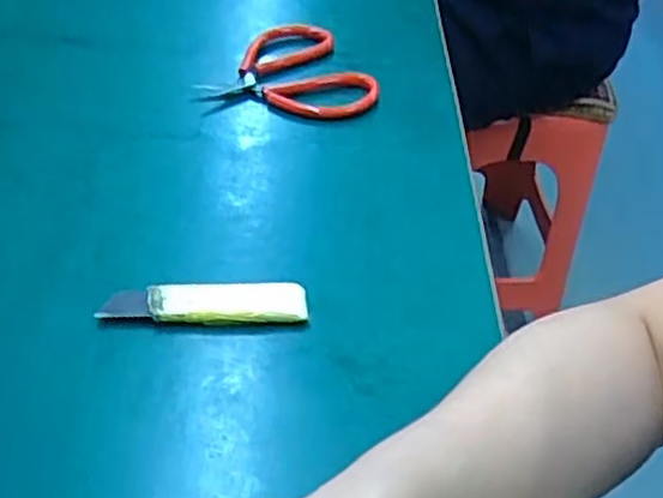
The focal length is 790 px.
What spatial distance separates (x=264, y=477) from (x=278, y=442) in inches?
0.75

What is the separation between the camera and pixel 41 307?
41.6 centimetres

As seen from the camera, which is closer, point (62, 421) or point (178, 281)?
point (62, 421)

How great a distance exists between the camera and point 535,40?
1031mm

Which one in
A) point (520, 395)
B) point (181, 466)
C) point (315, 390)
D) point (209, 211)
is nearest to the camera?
point (520, 395)

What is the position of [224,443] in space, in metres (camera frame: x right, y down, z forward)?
(-0.050, 0.091, 0.363)

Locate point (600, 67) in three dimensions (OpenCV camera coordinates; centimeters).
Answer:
(36.9, -24.6, 109.9)

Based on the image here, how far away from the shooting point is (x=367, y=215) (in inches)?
19.09

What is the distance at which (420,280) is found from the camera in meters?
0.447

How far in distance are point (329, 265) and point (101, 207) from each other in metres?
0.144

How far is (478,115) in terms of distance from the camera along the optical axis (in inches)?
44.39

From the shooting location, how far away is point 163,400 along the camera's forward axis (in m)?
0.379

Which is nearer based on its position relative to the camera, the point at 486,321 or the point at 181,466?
the point at 181,466

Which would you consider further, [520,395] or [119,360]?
[119,360]

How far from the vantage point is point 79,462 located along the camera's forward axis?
1.148 ft

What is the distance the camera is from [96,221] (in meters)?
0.468

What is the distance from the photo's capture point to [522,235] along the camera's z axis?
163.5cm

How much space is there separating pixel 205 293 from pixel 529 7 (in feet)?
2.351

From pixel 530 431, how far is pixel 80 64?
43.5cm

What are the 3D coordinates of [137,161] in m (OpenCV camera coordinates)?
(-0.124, -0.055, 0.509)

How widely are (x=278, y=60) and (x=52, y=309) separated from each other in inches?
10.70

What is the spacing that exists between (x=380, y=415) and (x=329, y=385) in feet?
0.100

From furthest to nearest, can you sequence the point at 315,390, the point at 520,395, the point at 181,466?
the point at 315,390
the point at 181,466
the point at 520,395
